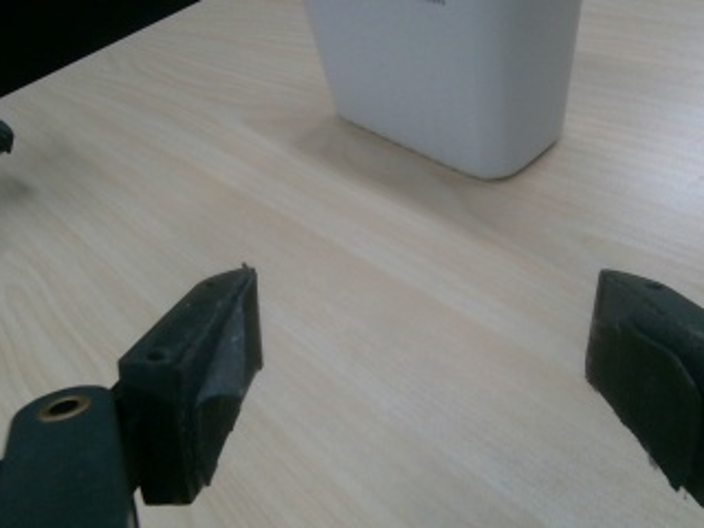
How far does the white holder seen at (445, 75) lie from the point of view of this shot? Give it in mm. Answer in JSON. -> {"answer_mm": 216}
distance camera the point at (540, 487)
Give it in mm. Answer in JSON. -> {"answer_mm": 148}
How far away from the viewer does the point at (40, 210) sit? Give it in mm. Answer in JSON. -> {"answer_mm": 321}
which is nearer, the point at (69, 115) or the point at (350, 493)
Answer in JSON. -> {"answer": "point at (350, 493)"}
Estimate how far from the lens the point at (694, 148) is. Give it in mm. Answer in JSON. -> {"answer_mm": 235}
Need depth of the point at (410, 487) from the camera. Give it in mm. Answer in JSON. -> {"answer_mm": 157}
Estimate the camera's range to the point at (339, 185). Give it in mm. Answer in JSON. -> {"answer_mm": 273}
